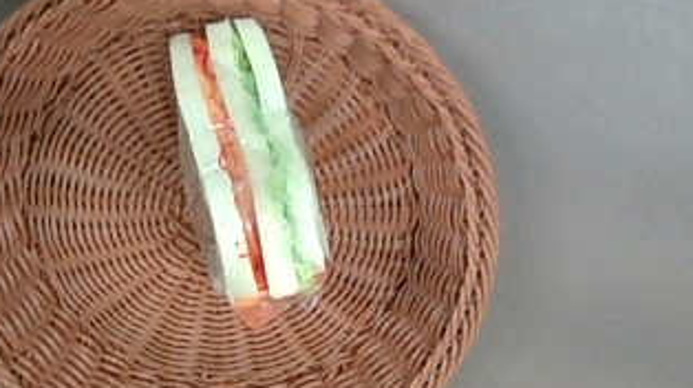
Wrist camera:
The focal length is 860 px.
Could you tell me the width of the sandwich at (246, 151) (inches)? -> 2.1 inches
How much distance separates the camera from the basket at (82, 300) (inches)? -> 19.4 inches
